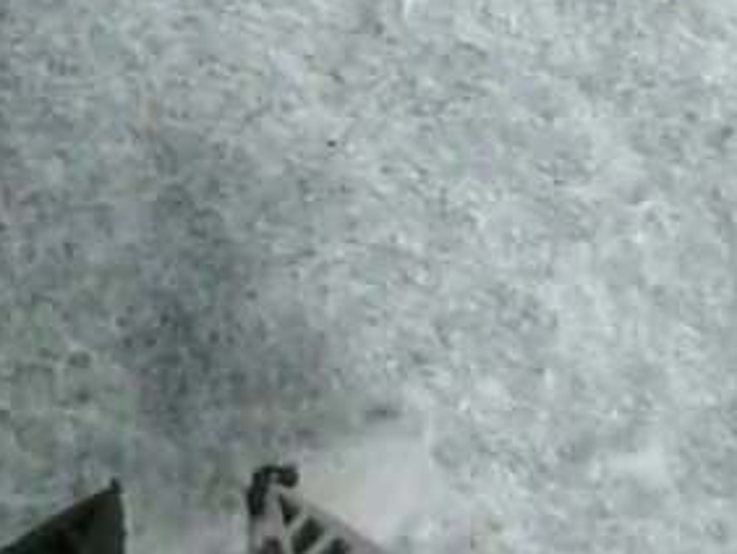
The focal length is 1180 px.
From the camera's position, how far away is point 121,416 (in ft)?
0.485

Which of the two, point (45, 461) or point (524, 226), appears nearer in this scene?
point (45, 461)

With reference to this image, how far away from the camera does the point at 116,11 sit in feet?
0.542

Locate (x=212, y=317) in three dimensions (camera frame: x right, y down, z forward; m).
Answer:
(-0.021, 0.005, 0.157)

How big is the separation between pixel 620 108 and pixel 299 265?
2.39 inches

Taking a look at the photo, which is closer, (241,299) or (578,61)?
(241,299)

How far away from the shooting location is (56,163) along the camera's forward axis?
15.5 cm

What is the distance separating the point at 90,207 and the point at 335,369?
0.040 meters

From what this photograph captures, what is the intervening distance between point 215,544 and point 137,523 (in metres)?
0.011

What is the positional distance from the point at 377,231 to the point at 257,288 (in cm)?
2.0

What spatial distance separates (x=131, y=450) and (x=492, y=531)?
5.1 centimetres

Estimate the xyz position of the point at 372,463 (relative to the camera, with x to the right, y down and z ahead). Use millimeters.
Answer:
(1, 25, 159)

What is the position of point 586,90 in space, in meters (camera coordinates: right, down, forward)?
(0.033, -0.029, 0.191)

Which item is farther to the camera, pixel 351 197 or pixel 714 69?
pixel 714 69

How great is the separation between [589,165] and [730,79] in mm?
32

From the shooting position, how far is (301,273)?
0.164 m

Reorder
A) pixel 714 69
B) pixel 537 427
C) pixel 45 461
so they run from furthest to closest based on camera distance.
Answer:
pixel 714 69, pixel 537 427, pixel 45 461

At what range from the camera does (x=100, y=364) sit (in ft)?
0.489

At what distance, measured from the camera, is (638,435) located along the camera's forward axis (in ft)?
0.576

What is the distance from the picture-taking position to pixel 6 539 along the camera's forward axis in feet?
0.455

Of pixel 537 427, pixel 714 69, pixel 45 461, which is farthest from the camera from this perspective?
pixel 714 69

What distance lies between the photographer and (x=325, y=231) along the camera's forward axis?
0.167 metres

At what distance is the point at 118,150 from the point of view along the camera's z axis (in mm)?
159
